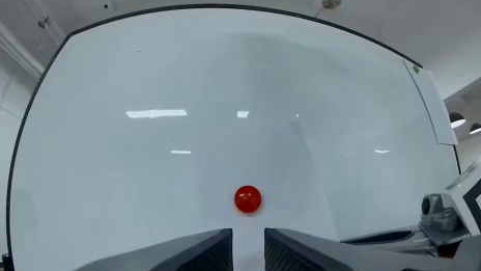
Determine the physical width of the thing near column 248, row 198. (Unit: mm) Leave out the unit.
30
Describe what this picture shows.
A small, shiny red ball-like object sits on a glossy white surface with a dark edge, with dark gripper fingers at the bottom and part of a robotic device at the right.
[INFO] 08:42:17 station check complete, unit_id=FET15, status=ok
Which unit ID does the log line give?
The unit ID is FET15.
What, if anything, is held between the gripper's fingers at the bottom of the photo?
The gripper isn't holding anything.
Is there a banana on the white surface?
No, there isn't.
